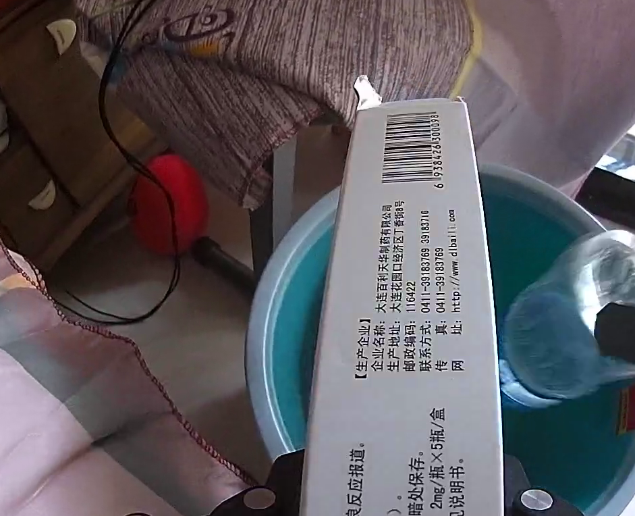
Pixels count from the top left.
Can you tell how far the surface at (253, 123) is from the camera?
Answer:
~25.0 cm
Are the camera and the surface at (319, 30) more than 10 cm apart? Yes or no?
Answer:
yes
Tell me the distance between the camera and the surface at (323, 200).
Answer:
~22.8 cm
